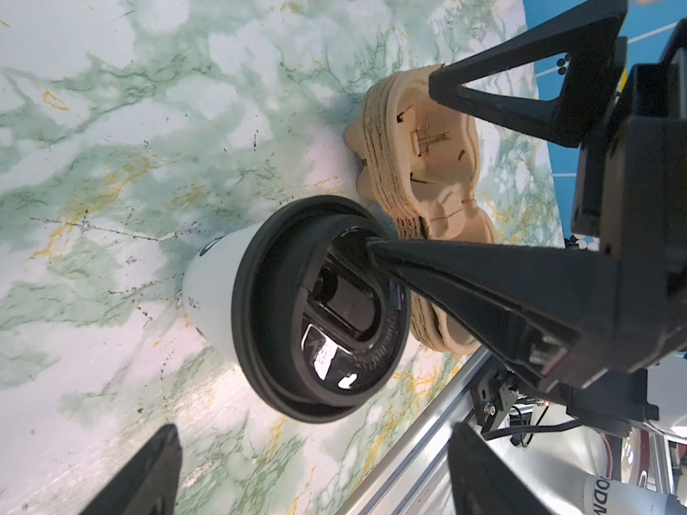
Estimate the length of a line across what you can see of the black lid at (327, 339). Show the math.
Physical size ≈ 8.3 cm
Opposite edges: (278, 210), (354, 409)
Size in pixels = sqrt((354 - 278)^2 + (409 - 210)^2) = 213 px
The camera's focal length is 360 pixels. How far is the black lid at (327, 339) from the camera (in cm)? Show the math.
Distance from the camera = focal length * physical size / size in pixels = 360 * 8.3 / 213 = 14.0 cm
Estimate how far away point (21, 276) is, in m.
0.179
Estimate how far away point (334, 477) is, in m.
0.295
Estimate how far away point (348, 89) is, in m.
0.325
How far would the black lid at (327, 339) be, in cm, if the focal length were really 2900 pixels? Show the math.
Distance from the camera = focal length * physical size / size in pixels = 2900 * 8.3 / 213 = 113.0 cm
